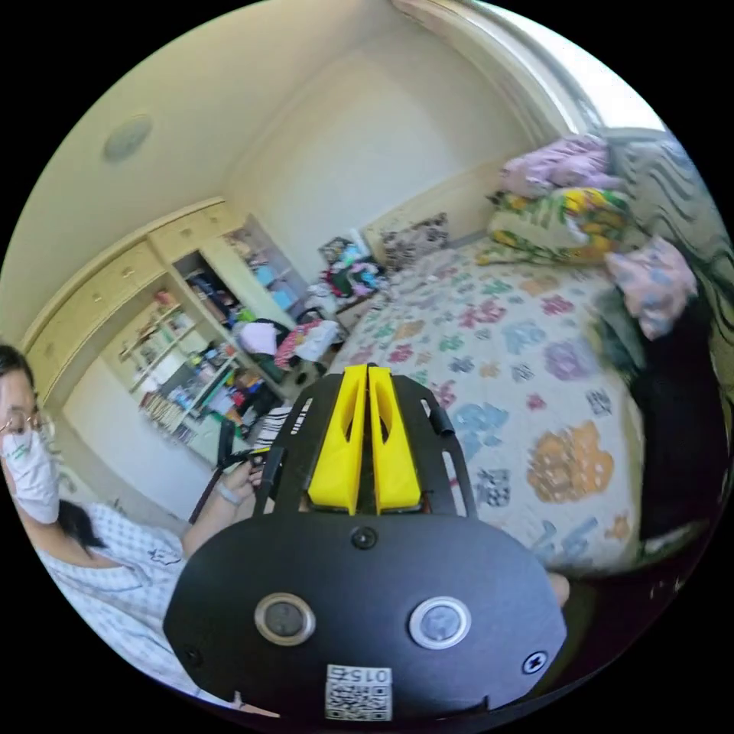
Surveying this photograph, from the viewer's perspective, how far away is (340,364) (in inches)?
58.83

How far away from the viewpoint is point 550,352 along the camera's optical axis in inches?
22.59

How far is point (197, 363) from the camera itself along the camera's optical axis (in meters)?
2.470

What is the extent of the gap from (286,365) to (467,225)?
234.7 cm

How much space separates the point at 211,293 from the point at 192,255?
0.686 meters

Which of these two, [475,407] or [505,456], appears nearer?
[505,456]

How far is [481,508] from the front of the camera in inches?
16.35

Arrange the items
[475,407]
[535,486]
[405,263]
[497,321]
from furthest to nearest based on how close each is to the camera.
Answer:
[405,263], [497,321], [475,407], [535,486]

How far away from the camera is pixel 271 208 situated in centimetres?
246.4

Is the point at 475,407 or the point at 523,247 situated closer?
the point at 475,407

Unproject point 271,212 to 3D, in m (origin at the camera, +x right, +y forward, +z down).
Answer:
(-1.436, 2.506, -2.415)

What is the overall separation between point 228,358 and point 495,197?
3593 mm

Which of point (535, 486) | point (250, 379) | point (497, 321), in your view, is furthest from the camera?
point (250, 379)

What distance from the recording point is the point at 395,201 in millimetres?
2009

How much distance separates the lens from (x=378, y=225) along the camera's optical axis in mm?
2205

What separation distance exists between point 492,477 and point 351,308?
7.688 ft

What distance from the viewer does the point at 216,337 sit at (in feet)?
8.553

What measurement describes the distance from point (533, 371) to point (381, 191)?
8.326ft

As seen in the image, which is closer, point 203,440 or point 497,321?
point 497,321

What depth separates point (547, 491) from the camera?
0.341m

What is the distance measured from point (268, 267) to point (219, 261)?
0.912 m

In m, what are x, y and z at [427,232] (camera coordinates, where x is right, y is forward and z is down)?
(0.595, 1.843, -1.411)

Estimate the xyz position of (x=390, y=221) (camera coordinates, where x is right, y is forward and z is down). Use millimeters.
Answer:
(255, 2119, -1757)
